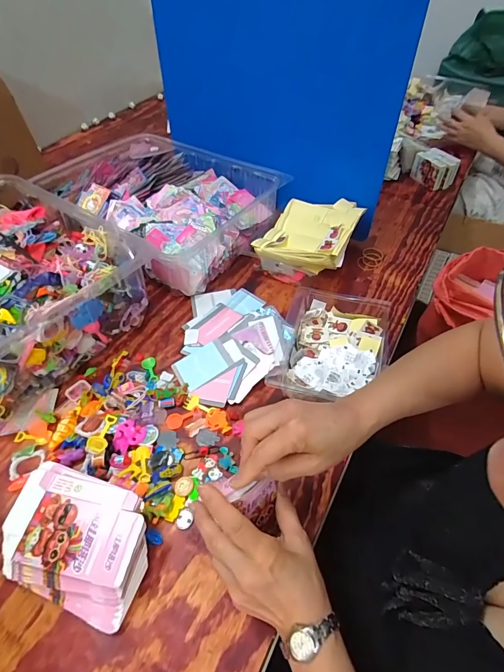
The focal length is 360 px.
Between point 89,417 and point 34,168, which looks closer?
point 89,417

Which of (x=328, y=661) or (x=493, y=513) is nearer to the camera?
(x=328, y=661)

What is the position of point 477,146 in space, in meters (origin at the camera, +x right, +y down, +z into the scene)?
(0.664, -0.559, 0.990)

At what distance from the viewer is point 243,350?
0.579 metres

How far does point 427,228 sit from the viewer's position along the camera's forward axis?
0.789 meters

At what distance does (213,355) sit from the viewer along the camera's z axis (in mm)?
589

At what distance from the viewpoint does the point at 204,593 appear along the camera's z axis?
1.360ft

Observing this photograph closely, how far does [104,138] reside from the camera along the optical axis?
47.36 inches

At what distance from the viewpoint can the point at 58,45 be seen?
1.104m

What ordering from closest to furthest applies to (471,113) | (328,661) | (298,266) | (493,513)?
(328,661) → (493,513) → (298,266) → (471,113)

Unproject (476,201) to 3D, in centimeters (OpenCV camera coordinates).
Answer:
(68.1, -40.8, 103.0)

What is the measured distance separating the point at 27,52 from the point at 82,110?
22.7 cm

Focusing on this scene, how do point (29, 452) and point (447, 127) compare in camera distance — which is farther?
point (447, 127)

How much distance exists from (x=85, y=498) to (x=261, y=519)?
199mm

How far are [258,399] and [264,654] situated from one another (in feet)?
0.927

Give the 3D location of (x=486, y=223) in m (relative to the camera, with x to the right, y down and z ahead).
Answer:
(0.677, -0.327, 0.981)

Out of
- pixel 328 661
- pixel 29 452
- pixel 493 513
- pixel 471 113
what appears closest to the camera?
pixel 328 661

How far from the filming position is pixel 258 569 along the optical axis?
32.1 centimetres

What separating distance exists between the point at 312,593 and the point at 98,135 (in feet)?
4.508

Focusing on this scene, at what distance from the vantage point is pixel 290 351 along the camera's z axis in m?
0.570

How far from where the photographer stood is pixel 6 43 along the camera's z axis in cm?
111.8

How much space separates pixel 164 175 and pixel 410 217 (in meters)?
0.578

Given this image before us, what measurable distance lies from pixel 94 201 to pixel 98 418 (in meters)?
0.469
